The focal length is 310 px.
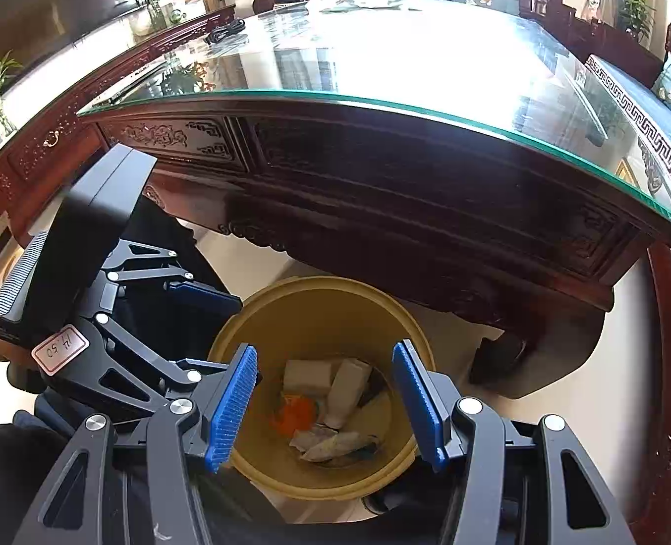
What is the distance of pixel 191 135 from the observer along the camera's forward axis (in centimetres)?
35.4

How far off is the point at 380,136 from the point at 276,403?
0.47 m

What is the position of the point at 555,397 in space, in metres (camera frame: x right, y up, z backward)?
(0.485, -0.272, -0.495)

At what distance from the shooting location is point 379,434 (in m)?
0.50

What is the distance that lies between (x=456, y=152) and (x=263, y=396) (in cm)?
46.9

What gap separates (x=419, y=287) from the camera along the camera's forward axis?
14.22 inches

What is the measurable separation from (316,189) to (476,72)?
0.752ft

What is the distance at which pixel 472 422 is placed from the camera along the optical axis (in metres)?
0.07

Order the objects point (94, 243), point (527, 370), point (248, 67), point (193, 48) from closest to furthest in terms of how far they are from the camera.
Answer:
point (94, 243) → point (248, 67) → point (527, 370) → point (193, 48)

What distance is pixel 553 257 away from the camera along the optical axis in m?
0.24

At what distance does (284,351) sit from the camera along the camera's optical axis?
503 mm

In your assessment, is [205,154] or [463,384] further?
[463,384]

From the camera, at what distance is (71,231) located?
0.08 m

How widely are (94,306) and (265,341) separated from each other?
33.8 cm

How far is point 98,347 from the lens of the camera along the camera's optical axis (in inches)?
4.36

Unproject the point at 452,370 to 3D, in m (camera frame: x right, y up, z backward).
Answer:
(0.240, -0.201, -0.569)

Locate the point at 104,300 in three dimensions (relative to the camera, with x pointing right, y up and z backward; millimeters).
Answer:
(-129, -16, -134)

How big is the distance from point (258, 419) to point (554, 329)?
0.46 meters

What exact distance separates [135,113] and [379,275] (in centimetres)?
43.5

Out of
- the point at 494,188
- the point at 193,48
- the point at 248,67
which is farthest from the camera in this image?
the point at 193,48

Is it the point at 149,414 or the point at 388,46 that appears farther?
the point at 388,46

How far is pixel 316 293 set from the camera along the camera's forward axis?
1.354 feet
